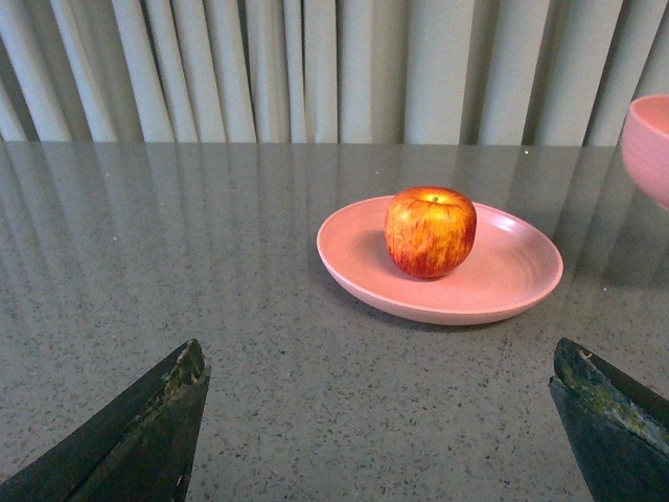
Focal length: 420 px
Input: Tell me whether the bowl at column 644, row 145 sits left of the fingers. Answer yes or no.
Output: No.
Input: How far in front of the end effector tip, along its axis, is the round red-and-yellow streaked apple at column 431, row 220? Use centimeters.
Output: 18.9 centimeters ahead.
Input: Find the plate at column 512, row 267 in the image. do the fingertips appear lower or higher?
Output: In the image, the fingertips appear lower than the plate at column 512, row 267.
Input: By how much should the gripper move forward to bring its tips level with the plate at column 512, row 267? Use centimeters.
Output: 21.6 centimeters from the fingertips.
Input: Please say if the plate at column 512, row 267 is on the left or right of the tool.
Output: Right, I think.
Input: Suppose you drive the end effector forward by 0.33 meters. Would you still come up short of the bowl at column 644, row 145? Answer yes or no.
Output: No.
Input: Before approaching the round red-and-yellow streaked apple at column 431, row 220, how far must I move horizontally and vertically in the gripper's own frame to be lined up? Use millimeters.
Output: It's 59 millimeters to the right and 55 millimeters down.
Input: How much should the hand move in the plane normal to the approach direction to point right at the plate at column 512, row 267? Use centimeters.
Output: Aligning the claw with the plate at column 512, row 267 in the gripper's frame takes 13.9 centimeters to the right and 11.0 centimeters down.
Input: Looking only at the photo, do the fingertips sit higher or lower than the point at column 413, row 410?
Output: In the photo, the fingertips appear higher than the point at column 413, row 410.
